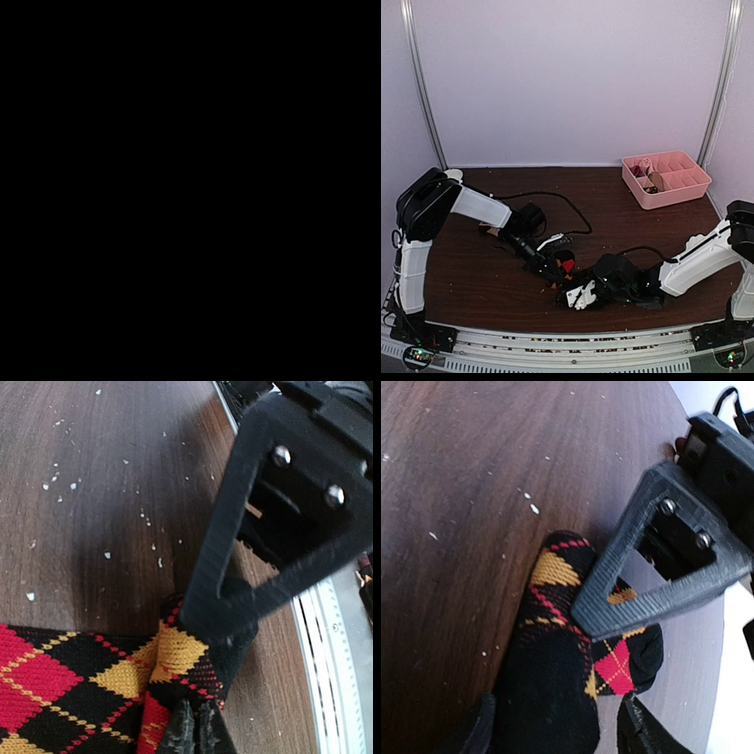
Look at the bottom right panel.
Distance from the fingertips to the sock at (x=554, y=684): 21 mm.
